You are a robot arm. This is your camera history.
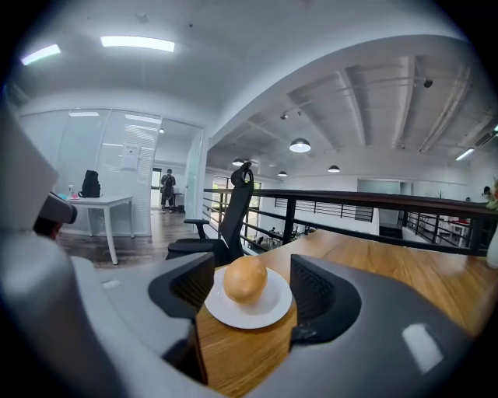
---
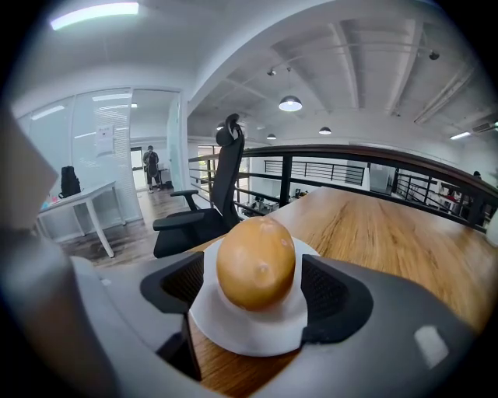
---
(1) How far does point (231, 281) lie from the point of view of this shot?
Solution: Roughly 68 mm
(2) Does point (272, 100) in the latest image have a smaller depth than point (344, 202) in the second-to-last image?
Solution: No
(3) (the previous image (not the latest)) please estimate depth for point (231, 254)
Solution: Roughly 731 mm
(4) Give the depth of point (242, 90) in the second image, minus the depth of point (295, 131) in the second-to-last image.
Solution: -669 mm
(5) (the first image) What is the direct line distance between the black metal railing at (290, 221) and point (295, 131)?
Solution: Roughly 4142 mm
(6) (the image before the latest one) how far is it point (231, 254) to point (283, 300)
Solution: Roughly 639 mm
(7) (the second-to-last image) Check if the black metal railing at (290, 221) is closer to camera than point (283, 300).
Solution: No
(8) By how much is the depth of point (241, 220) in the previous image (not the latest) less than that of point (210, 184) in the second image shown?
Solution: 1121 mm
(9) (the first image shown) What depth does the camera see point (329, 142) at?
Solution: Roughly 3992 mm
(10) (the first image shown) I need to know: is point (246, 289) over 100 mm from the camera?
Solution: Yes
